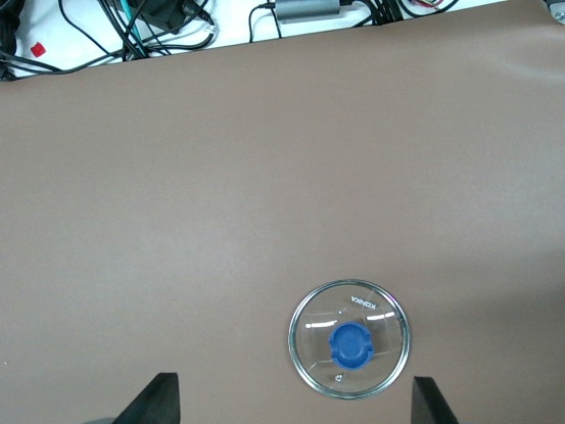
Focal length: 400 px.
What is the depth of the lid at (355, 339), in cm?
57.2
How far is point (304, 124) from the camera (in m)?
0.582
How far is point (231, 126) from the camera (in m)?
0.585
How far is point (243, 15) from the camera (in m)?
0.589
